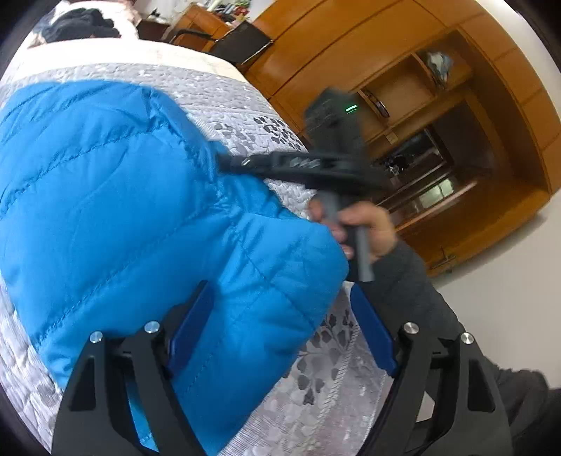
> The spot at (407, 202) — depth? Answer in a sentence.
The camera's distance to the spot at (407, 202) comes out to 350.2 cm.
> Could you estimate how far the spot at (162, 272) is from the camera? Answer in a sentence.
The z-distance from the camera to the spot at (162, 272) is 10.2 cm.
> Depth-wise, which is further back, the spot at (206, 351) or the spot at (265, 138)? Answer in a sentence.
Of the pair the spot at (206, 351) and the spot at (265, 138), the one farther out is the spot at (265, 138).
